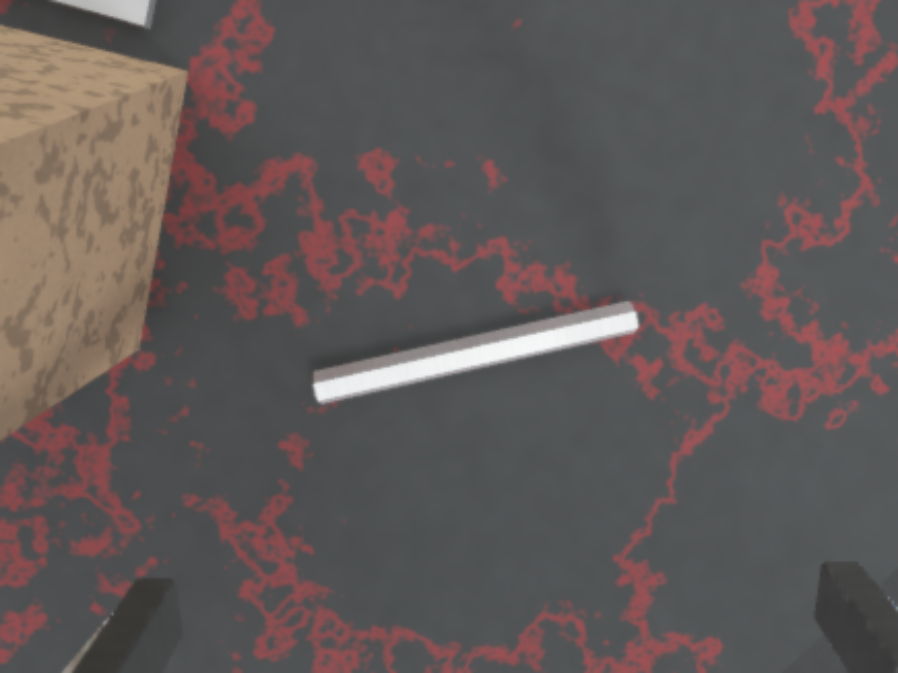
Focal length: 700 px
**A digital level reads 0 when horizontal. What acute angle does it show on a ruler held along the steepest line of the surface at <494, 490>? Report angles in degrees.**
0

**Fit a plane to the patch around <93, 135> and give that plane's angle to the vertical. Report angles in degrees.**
0

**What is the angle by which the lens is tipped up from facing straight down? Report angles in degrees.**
14

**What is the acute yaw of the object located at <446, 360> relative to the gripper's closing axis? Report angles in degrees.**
11

